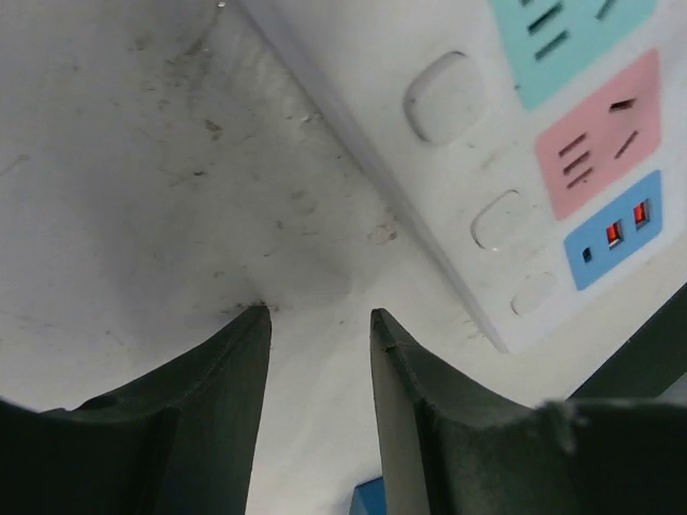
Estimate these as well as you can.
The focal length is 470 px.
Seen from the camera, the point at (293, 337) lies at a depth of 164 millimetres.
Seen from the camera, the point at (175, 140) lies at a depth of 105 millimetres.
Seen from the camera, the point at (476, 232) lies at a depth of 118 millimetres.
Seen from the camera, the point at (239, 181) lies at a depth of 118 millimetres.
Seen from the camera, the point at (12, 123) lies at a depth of 90 millimetres.
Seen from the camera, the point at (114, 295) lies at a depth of 124 millimetres.
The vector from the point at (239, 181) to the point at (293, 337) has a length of 67 millimetres.
